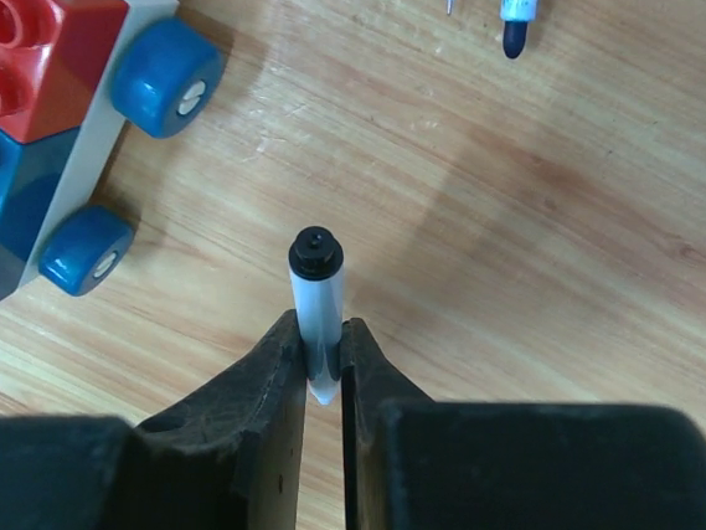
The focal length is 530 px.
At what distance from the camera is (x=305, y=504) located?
0.21m

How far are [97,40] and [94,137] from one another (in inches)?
1.31

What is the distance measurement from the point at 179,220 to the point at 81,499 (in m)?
0.14

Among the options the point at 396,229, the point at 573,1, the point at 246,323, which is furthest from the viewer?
the point at 246,323

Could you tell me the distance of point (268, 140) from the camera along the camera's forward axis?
0.473 feet

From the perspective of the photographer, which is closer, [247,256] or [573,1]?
[573,1]

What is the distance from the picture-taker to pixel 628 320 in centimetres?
14.3

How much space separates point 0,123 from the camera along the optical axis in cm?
10.6

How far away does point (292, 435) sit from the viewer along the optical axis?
0.369ft

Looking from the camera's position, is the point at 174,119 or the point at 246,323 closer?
the point at 174,119

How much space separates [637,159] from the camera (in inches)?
4.87

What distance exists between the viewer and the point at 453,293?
5.98 inches

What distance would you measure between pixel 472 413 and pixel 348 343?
0.274 ft

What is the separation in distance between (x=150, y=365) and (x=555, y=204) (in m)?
0.15

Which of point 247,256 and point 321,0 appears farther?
point 247,256

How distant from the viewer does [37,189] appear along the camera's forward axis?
12.6 cm

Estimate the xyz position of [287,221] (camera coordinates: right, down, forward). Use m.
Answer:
(-0.019, -0.013, 0.154)

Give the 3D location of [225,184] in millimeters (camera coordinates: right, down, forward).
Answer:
(-37, -23, 154)

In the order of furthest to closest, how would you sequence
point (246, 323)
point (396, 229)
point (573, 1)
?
1. point (246, 323)
2. point (396, 229)
3. point (573, 1)

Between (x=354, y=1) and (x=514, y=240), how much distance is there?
2.79 inches

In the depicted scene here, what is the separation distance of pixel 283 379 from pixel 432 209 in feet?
0.22

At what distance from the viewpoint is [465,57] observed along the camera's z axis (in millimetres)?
123

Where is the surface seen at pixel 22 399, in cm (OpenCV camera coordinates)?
(-14.4, 5.9, 22.9)
